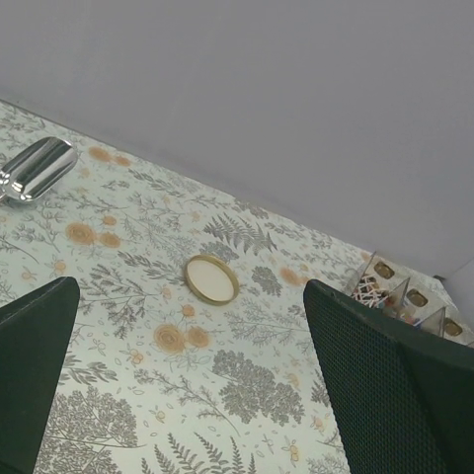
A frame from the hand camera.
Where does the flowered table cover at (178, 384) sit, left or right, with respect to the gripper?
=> left
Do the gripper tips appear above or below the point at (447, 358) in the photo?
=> Above
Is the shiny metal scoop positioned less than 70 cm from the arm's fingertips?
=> Yes
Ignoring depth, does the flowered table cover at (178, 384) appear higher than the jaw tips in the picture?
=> No
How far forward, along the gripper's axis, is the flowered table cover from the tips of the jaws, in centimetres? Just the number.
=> 6.8
